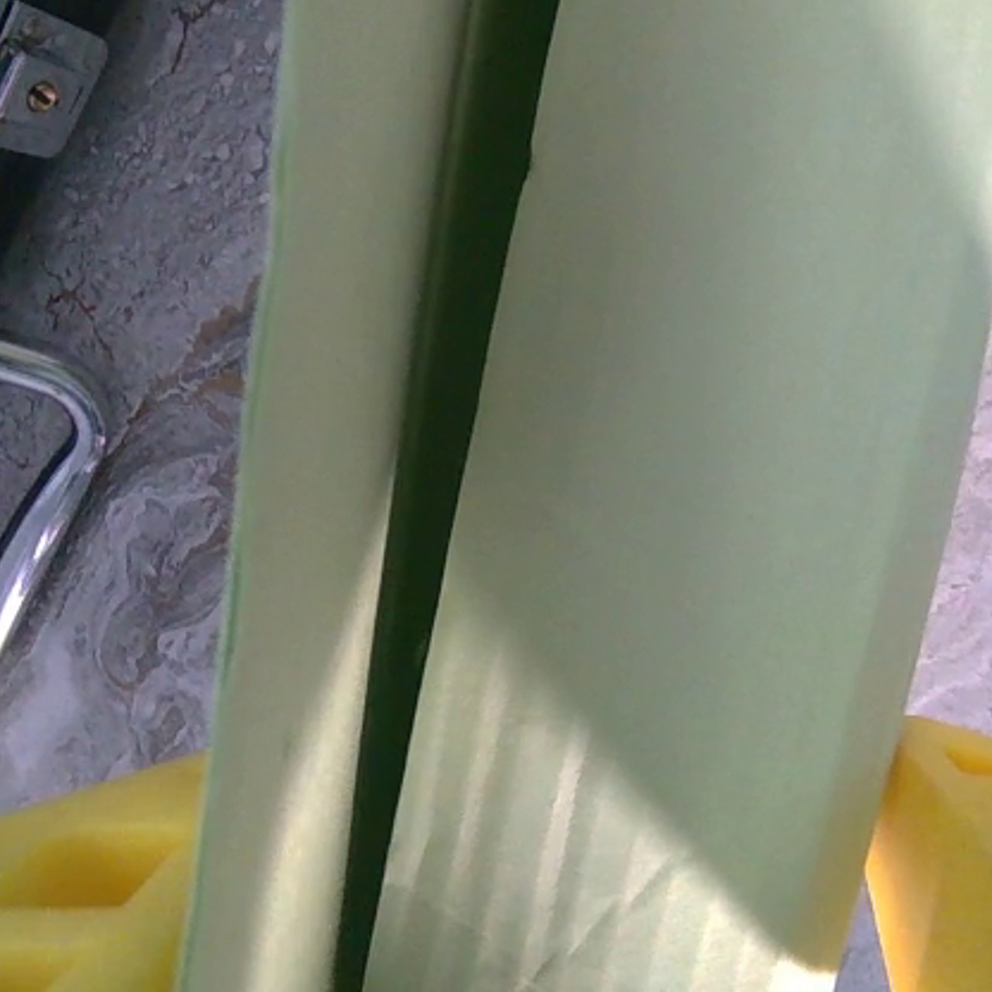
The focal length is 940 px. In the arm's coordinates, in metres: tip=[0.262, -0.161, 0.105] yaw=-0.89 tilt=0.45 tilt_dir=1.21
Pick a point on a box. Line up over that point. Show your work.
Box: pixel (718, 373)
Going straight down, the gripper lands at: (599, 773)
Gap right in the picture ≈ 0.014 m
Gap up in the picture ≈ 0.041 m
Picture right, in the arm's axes = (cos(yaw), sin(yaw)) = (cos(-0.89), sin(-0.89)) = (0.629, -0.777)
Picture up, in the arm's axes = (-sin(yaw), cos(yaw)) = (0.777, 0.629)
Move = gap right * picture right + gap up * picture up = 0.014 * (0.629, -0.777) + 0.041 * (0.777, 0.629) = (0.041, 0.015) m
Target = tip + move = (0.262, -0.161) + (0.041, 0.015) = (0.303, -0.146) m
Distance to move = sqrt(0.041^2 + 0.015^2) = 0.044 m
Lined up before the move (within 0.02 m)? 0.044 >= 0.02, so no
